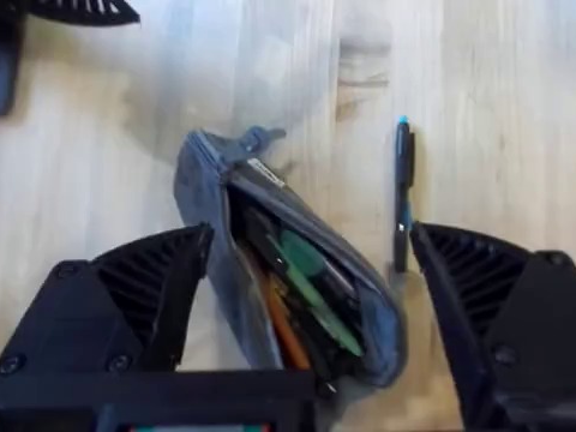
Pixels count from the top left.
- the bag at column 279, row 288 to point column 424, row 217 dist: 13.7 cm
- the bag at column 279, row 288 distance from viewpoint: 33.9 cm
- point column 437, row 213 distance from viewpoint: 36.7 cm
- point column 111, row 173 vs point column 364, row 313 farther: point column 111, row 173
